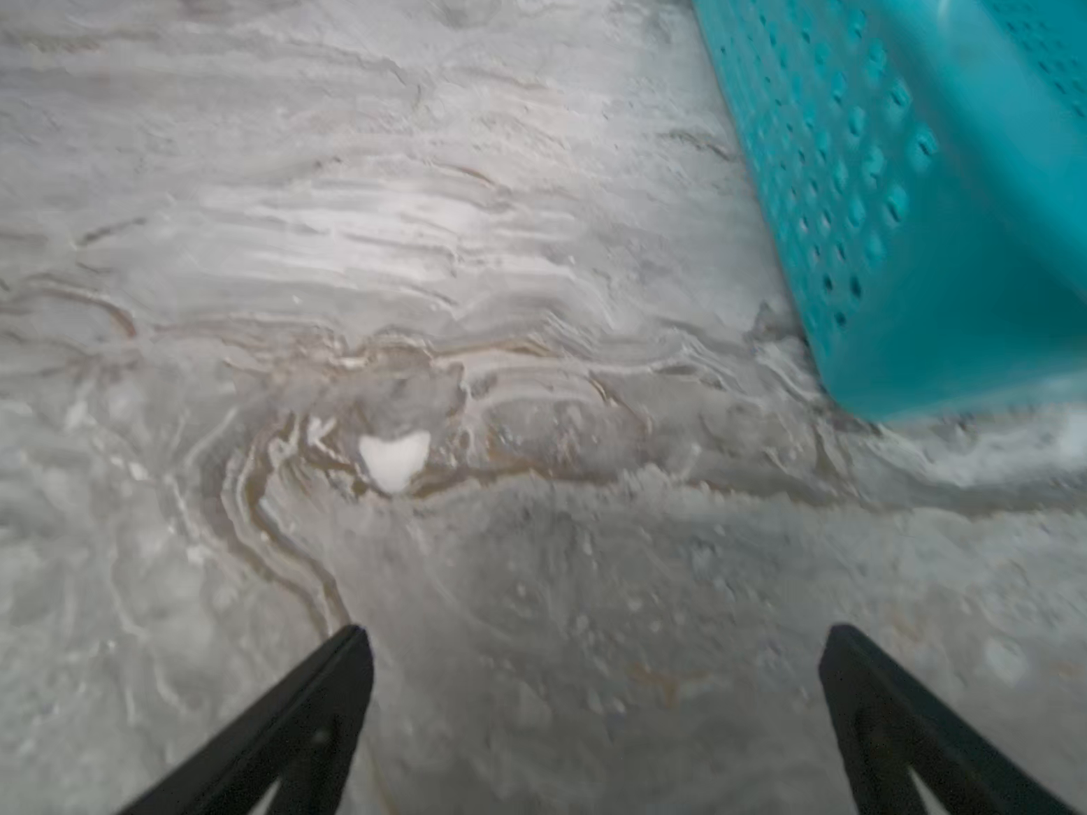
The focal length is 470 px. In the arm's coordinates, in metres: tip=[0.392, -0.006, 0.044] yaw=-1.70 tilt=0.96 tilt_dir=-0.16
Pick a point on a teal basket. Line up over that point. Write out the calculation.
Teal basket: pixel (1023, 149)
Going straight down, the gripper lands at: (600, 655)
Error right in the image ≈ 0.041 m
Error up in the image ≈ 0.046 m
Image right, in the arm's axes = (cos(yaw), sin(yaw)) = (cos(-1.70), sin(-1.70)) = (-0.129, -0.992)
Image up, in the arm's axes = (-sin(yaw), cos(yaw)) = (0.992, -0.129)
Move = error right × image right + error up × image up = 0.041 × (-0.129, -0.992) + 0.046 × (0.992, -0.129) = (0.040, -0.047) m
New position = tip + move = (0.392, -0.006) + (0.040, -0.047) = (0.432, -0.053) m
Length of the move = √(0.040² + (-0.047)²) = 0.062 m
Lined up already (within 0.02 m)? 0.062 ≥ 0.02, so no
